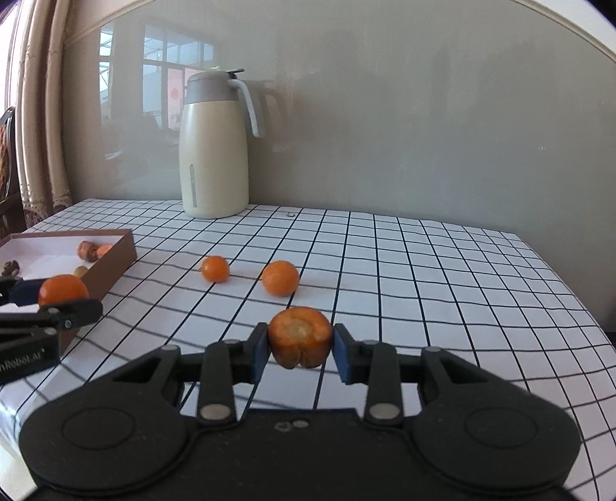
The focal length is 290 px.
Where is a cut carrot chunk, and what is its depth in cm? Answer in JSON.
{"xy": [299, 341], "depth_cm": 13.2}
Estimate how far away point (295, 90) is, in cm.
49.0
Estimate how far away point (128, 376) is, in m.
0.069
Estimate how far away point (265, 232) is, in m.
0.466
